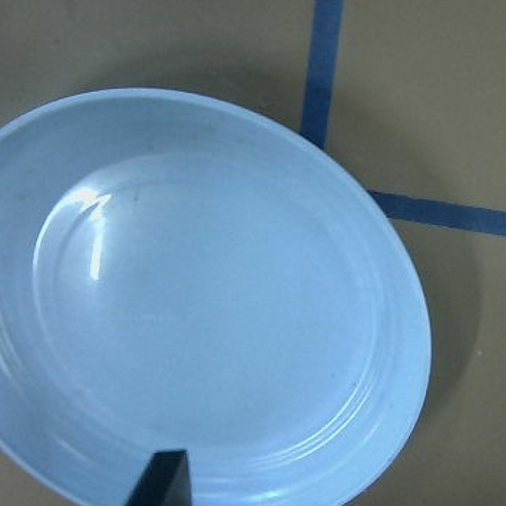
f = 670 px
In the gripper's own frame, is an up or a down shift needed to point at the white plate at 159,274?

up

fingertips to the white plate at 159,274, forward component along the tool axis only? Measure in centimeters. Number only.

11.3

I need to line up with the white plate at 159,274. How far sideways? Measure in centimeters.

left: 8.5

